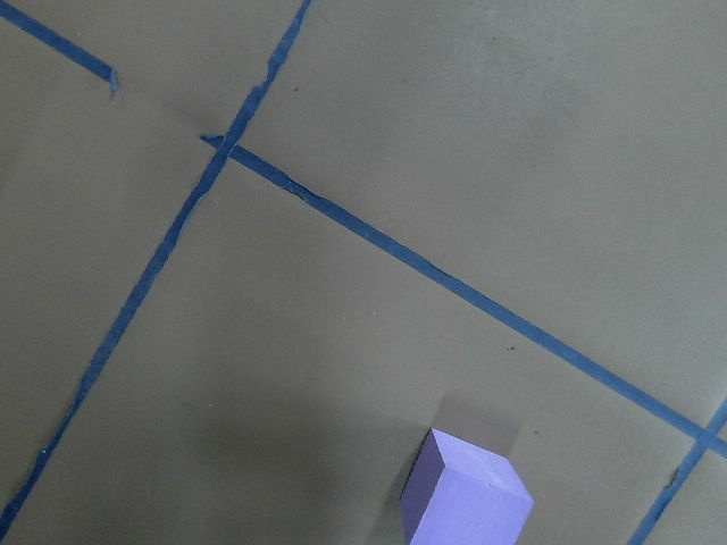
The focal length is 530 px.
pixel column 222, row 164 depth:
0.356 m.
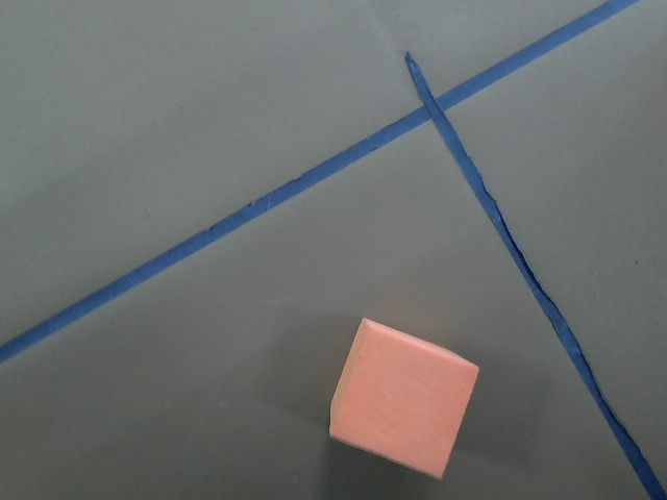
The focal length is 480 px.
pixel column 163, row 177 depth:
0.314 m.
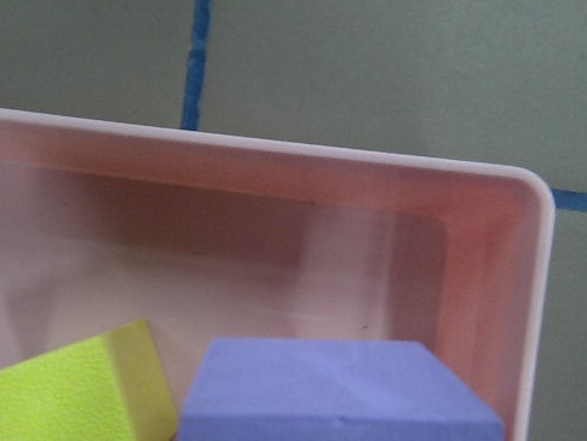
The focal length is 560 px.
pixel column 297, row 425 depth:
0.103 m.
